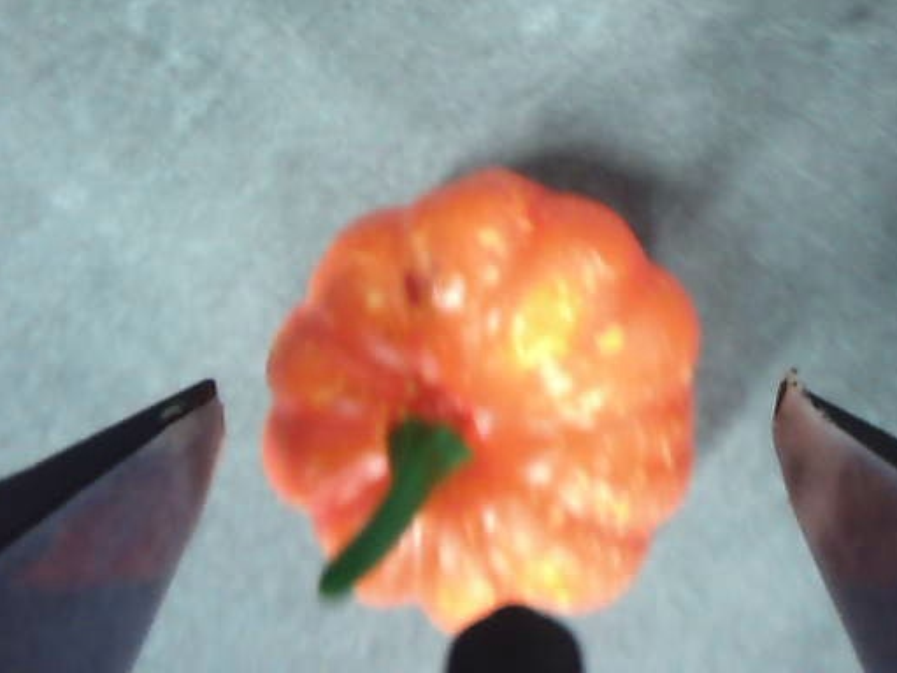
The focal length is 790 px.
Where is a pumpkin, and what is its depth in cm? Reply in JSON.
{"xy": [485, 392], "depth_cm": 13.2}
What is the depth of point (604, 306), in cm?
13.0
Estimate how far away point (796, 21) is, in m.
0.17
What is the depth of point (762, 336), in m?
0.18
